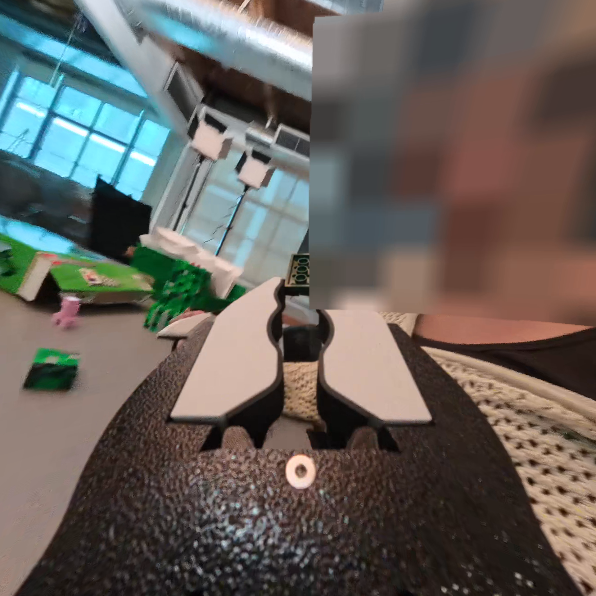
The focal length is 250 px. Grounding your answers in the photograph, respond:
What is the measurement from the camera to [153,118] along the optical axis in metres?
4.31

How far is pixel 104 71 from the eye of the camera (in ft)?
11.73

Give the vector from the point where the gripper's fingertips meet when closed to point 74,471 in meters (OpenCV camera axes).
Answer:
(-0.150, 0.126, 0.023)

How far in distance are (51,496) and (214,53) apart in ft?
11.62

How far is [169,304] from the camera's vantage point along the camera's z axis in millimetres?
486

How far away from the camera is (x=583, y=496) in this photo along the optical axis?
14.0cm

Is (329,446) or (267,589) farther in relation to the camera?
(329,446)

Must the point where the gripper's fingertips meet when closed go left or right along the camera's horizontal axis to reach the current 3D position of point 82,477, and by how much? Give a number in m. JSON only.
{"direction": "left", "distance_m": 0.046}

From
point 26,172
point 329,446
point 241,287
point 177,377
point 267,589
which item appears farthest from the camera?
point 26,172

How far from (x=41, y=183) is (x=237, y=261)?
8.329 feet

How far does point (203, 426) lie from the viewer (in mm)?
61

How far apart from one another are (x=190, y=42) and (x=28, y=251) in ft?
10.90

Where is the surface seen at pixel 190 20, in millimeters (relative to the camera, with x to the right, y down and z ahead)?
(-971, -2508, 2264)

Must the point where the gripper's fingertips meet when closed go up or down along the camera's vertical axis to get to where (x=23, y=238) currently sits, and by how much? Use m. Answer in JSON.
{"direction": "up", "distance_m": 0.086}

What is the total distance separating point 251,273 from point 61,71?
4757 mm

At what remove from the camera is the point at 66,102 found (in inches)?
173.01

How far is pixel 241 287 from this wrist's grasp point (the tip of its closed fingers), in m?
0.73

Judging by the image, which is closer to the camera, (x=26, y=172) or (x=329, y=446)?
(x=329, y=446)

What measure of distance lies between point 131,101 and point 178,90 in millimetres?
1659

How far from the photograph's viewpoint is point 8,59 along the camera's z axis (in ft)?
13.63

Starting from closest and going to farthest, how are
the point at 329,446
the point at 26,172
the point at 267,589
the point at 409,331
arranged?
the point at 267,589, the point at 409,331, the point at 329,446, the point at 26,172

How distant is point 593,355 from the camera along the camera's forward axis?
0.18 m

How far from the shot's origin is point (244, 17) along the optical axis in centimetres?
217.9

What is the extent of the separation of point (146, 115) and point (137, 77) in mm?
1839

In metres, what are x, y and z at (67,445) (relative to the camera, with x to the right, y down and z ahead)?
(-0.169, 0.108, 0.183)

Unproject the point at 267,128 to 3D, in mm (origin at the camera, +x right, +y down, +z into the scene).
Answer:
(-464, -2600, 3832)

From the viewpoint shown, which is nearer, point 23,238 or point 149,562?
point 149,562
